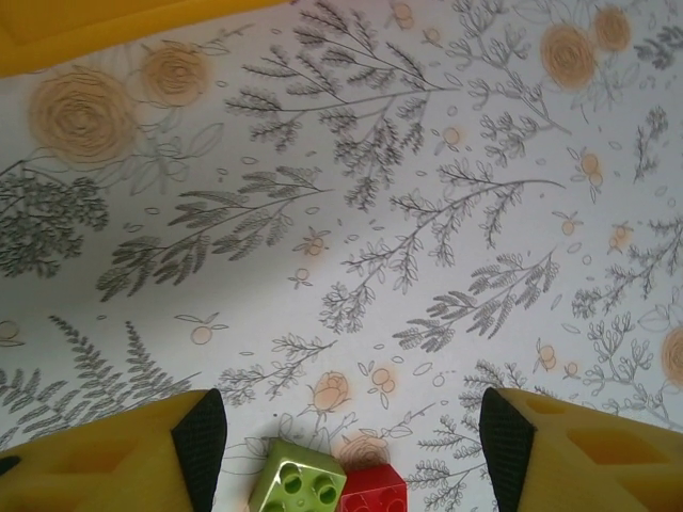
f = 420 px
Direction to move the gripper sideways, away from the green lego @ (299, 482): right.
The sideways direction that takes the gripper away from the red lego @ (376, 493) is left.
